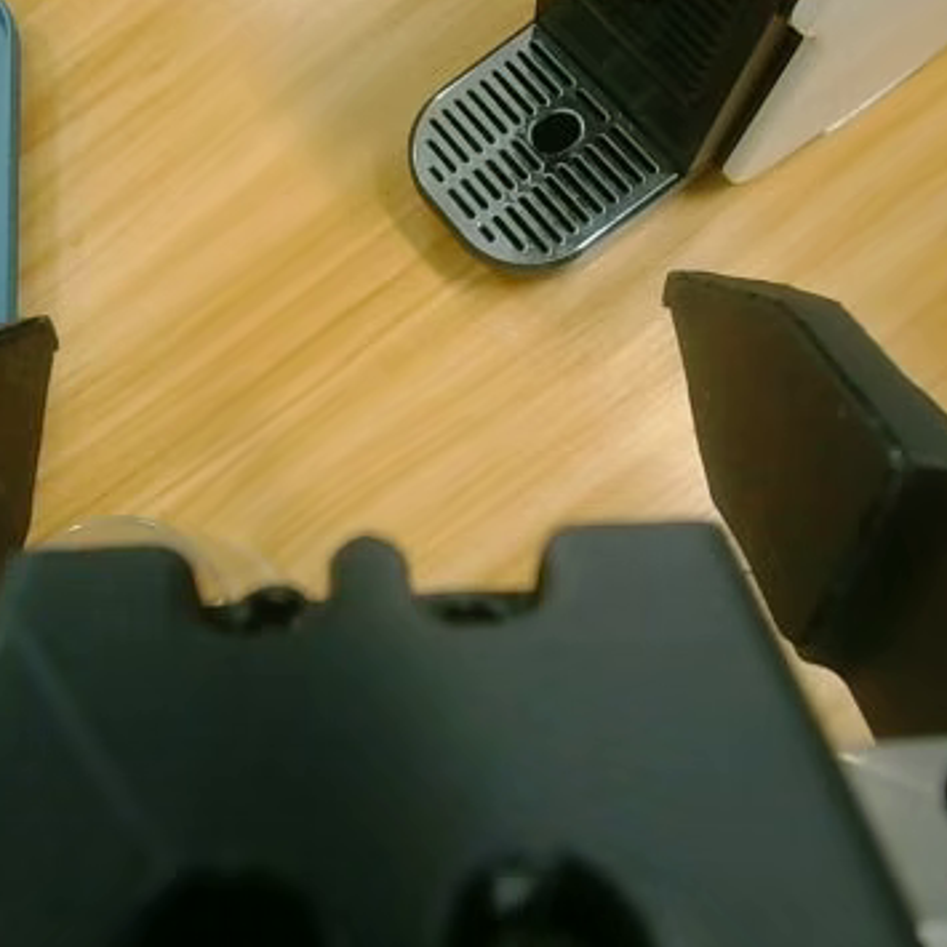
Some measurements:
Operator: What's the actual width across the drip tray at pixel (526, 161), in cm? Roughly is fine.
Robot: It measures about 7 cm.
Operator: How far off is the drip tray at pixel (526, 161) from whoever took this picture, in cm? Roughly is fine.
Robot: That's 29 cm.
